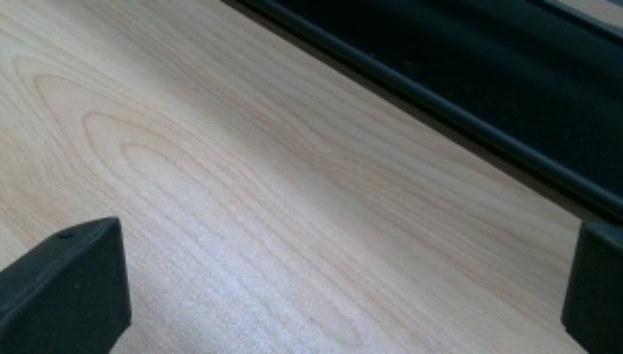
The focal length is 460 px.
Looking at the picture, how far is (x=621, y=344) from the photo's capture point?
81mm

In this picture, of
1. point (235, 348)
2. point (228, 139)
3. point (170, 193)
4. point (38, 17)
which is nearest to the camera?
point (235, 348)

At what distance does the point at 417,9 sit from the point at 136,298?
1.052 feet

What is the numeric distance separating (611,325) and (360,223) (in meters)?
0.15

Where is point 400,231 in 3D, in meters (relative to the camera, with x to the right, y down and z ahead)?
(0.045, 0.028, 0.232)

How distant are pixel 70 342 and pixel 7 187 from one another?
160 millimetres

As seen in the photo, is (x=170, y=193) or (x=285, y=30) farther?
(x=285, y=30)

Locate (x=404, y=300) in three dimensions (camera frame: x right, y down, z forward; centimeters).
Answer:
(4.2, 5.6, 20.4)

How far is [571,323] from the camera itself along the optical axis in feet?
0.31

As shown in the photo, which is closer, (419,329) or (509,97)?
(419,329)

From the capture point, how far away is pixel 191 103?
0.27 m

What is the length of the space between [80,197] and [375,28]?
239 millimetres

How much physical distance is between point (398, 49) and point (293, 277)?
0.20 meters

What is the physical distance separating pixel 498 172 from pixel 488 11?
20.3cm

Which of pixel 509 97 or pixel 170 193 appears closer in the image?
pixel 170 193

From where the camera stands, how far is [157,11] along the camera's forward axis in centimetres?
33.1

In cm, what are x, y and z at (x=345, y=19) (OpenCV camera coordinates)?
(2.5, -11.5, 34.2)

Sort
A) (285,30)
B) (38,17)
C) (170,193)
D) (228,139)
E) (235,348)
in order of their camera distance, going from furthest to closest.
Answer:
(285,30), (38,17), (228,139), (170,193), (235,348)

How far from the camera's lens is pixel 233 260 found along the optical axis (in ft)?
0.65

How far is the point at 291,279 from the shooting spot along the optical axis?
0.650ft

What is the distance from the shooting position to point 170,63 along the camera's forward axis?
290mm

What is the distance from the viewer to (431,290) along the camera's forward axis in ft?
0.69

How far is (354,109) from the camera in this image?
0.30 m
